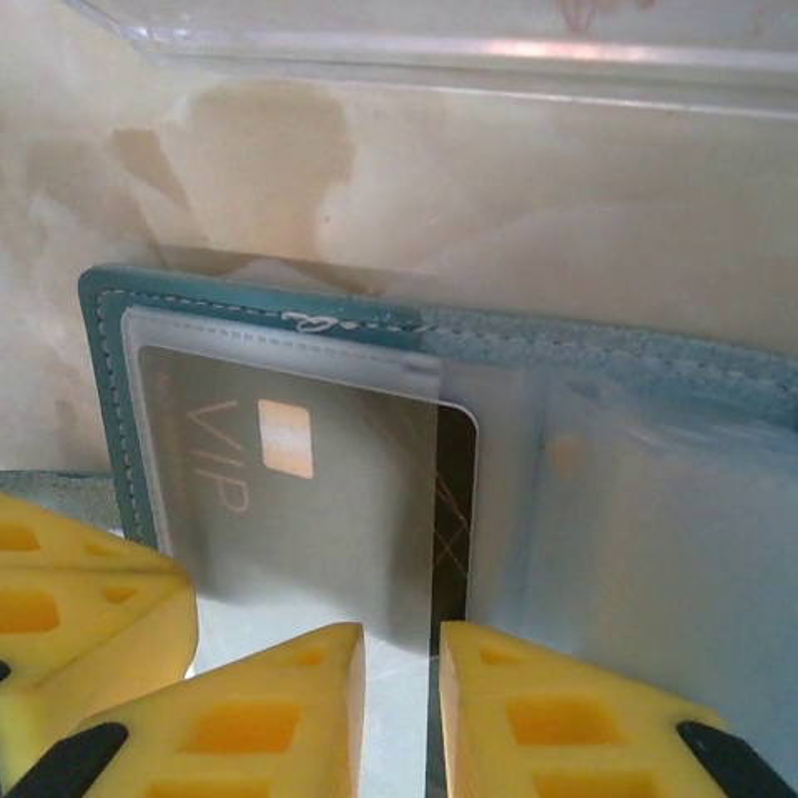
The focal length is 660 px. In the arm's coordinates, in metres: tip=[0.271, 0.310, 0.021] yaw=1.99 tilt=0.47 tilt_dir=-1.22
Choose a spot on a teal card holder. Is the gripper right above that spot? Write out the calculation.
Teal card holder: pixel (113, 366)
Going straight down, the gripper lands at: (411, 641)
Offset right in the image ~ -0.054 m
Offset up in the image ~ 0.033 m
Image right, in the arm's axes = (cos(yaw), sin(yaw)) = (cos(1.99), sin(1.99)) = (-0.407, 0.913)
Image up, in the arm's axes = (-sin(yaw), cos(yaw)) = (-0.913, -0.407)
Move = offset right * image right + offset up * image up = -0.054 * (-0.407, 0.913) + 0.033 * (-0.913, -0.407) = (-0.008, -0.063) m
Goal = tip + move = (0.271, 0.310) + (-0.008, -0.063) = (0.263, 0.247) m
Distance to move = sqrt((-0.008)**2 + (-0.063)**2) = 0.064 m
Lined up (within 0.02 m)? 0.064 >= 0.02, so no
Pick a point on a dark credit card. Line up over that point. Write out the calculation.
Dark credit card: pixel (300, 499)
Going straight down, the gripper lands at: (411, 641)
Offset right in the image ~ -0.018 m
Offset up in the image ~ 0.019 m
Image right, in the arm's axes = (cos(yaw), sin(yaw)) = (cos(1.99), sin(1.99)) = (-0.407, 0.913)
Image up, in the arm's axes = (-sin(yaw), cos(yaw)) = (-0.913, -0.407)
Move = offset right * image right + offset up * image up = -0.018 * (-0.407, 0.913) + 0.019 * (-0.913, -0.407) = (-0.010, -0.024) m
Goal = tip + move = (0.271, 0.310) + (-0.010, -0.024) = (0.261, 0.286) m
Distance to move = sqrt((-0.010)**2 + (-0.024)**2) = 0.026 m
Already lined up (within 0.02 m)? 0.026 >= 0.02, so no
